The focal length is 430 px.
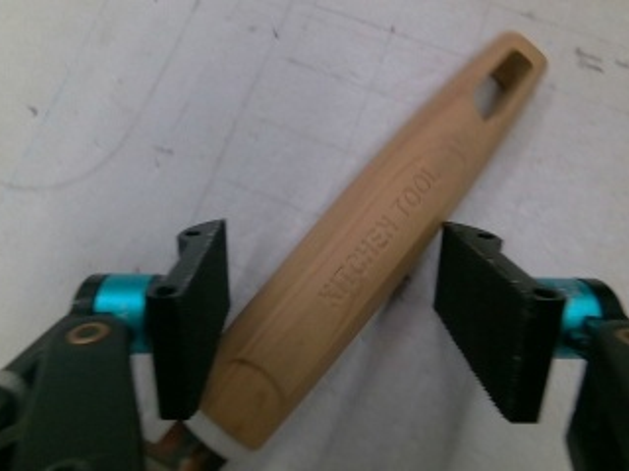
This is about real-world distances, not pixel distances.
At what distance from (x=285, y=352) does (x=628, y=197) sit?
0.102 m

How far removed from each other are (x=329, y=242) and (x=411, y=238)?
0.86 inches

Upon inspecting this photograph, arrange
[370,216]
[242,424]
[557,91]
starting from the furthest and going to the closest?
1. [557,91]
2. [370,216]
3. [242,424]

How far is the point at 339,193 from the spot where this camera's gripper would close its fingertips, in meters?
0.019

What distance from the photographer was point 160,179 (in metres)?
0.113

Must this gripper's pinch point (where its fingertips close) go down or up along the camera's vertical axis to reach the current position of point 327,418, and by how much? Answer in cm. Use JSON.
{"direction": "down", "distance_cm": 3.7}

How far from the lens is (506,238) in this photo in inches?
4.51

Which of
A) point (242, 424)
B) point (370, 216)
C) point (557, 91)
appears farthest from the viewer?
point (557, 91)

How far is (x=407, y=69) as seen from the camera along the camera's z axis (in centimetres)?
12.2

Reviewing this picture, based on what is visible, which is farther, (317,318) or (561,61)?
(561,61)

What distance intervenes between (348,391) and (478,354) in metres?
0.037

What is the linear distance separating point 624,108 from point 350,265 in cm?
9.3

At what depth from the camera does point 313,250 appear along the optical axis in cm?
8.9

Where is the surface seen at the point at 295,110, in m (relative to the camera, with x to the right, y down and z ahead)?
(-0.005, -0.035, 0.118)

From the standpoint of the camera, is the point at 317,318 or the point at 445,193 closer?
the point at 317,318

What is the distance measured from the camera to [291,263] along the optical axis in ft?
0.291

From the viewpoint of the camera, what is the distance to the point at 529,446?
105 mm

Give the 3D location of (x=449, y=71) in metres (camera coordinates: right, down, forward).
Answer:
(0.038, -0.047, 0.123)

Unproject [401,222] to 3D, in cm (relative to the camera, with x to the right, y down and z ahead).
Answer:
(2.0, -0.3, 10.2)

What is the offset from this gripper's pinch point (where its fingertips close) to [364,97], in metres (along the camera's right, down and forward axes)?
(0.010, -0.046, 0.006)

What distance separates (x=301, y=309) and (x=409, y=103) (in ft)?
0.228

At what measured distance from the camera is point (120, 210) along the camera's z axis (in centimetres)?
11.0

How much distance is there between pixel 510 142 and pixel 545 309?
0.069 meters

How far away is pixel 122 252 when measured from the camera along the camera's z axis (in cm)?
10.8

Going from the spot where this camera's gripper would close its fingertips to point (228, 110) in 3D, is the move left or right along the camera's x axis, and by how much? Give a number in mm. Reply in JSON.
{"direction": "left", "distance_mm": 28}

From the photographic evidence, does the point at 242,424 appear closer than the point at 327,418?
Yes

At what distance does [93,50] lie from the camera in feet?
0.390
